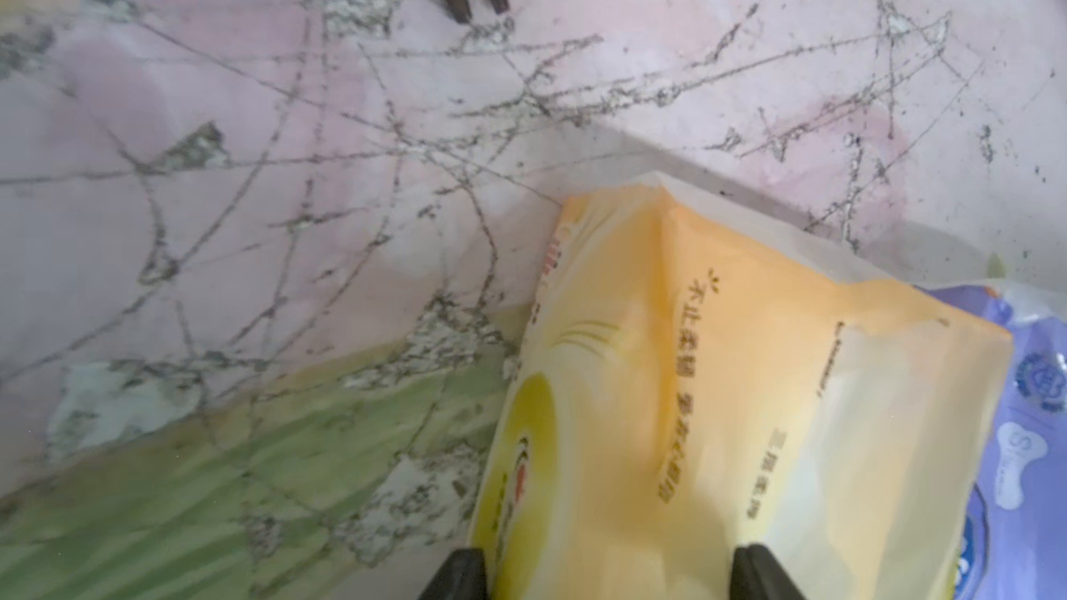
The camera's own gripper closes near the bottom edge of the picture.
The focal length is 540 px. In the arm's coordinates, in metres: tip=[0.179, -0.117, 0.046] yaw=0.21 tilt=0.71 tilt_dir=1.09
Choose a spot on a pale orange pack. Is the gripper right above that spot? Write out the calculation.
Pale orange pack: at (725, 403)
Spot straight below the gripper: (611, 578)
Gap right in the image ≈ 0.012 m
Gap up in the image ≈ 0.029 m
Image right, in the arm's axes = (cos(yaw), sin(yaw)) = (cos(0.21), sin(0.21)) = (0.978, 0.208)
Image up, in the arm's axes = (-sin(yaw), cos(yaw)) = (-0.208, 0.978)
Move = gap right × image right + gap up × image up = 0.012 × (0.978, 0.208) + 0.029 × (-0.208, 0.978) = (0.006, 0.031) m
New position = tip + move = (0.179, -0.117) + (0.006, 0.031) = (0.185, -0.086) m
Length of the move = √(0.006² + 0.031²) = 0.032 m
Lined up (within 0.02 m)? 0.032 ≥ 0.02, so no
